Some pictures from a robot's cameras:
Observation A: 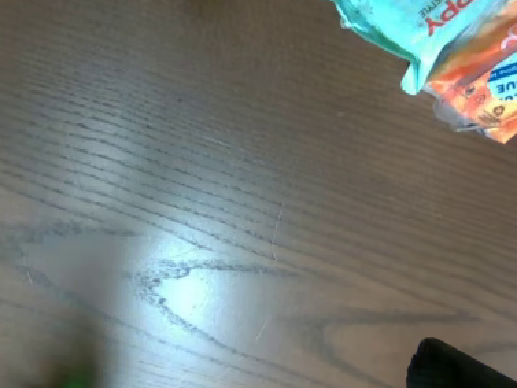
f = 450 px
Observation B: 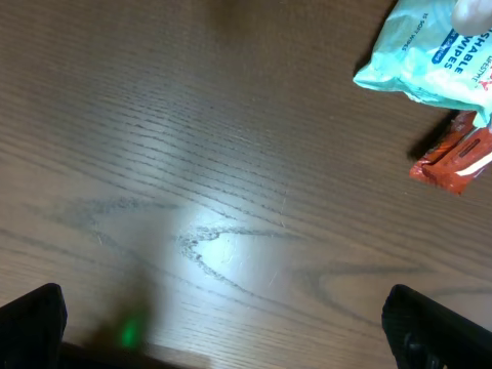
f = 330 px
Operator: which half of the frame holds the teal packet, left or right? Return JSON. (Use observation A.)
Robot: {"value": "right"}
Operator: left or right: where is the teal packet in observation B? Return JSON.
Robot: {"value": "right"}
